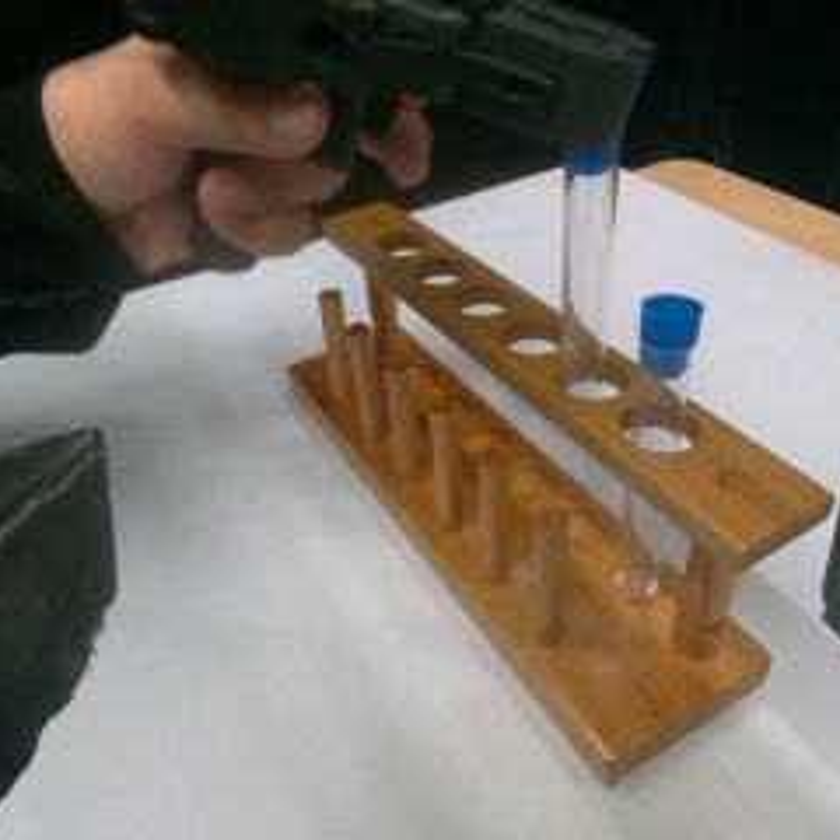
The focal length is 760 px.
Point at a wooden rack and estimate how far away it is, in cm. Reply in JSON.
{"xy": [631, 666], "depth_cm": 24.1}
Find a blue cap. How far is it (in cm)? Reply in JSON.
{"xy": [666, 309], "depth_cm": 20.5}
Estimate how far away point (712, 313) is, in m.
0.42
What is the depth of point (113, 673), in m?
0.27
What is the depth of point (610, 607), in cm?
25.9
